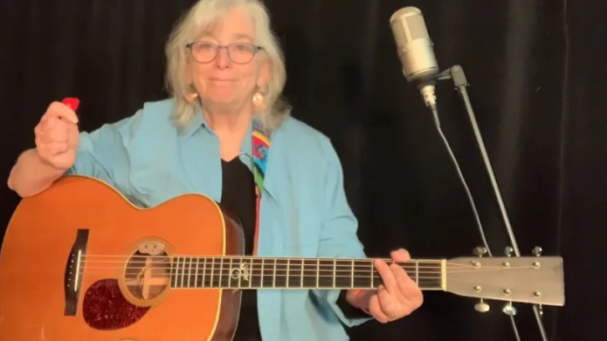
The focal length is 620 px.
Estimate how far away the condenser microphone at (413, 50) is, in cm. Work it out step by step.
Edge pixels: (403, 7), (430, 107)
Actual span across the line of sight ~ 20.5 cm
Apparent span = sqrt((430 - 403)**2 + (107 - 7)**2) = 104 px
Depth = focal length * actual span / apparent span = 620 * 20.5 / 104 = 122.2 cm
